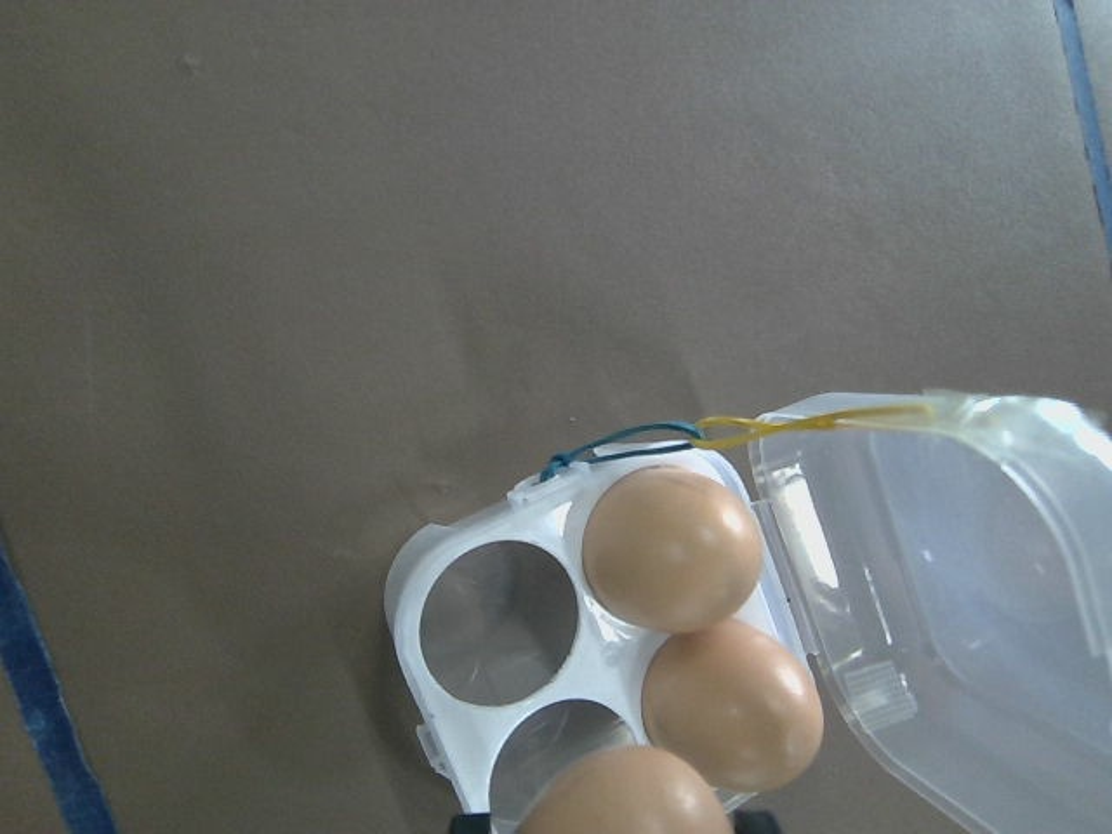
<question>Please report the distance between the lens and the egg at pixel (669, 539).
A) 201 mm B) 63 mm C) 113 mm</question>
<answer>A)</answer>
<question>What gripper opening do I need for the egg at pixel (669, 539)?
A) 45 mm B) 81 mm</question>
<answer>A)</answer>
